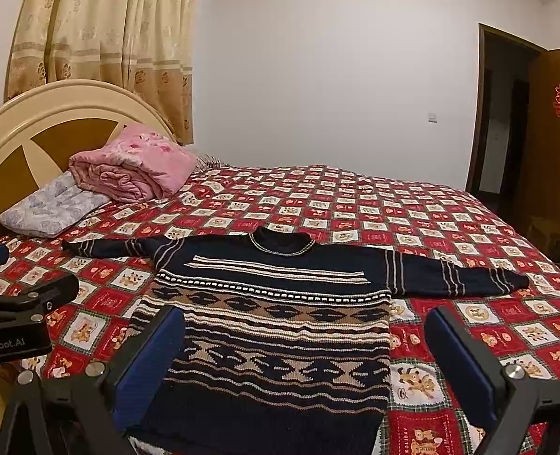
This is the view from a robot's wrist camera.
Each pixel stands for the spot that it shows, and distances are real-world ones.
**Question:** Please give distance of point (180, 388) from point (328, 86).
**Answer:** 2.35 m

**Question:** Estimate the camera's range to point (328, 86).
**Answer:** 2.17 m

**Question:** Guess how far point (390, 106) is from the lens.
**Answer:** 2.17 m

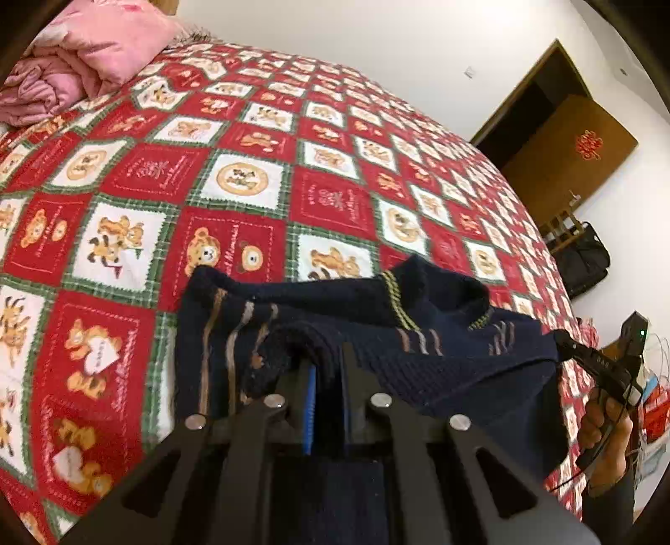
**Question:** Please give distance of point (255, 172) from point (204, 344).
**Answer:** 0.18 m

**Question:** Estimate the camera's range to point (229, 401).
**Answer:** 0.13 m

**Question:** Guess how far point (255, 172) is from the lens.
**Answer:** 0.24 m

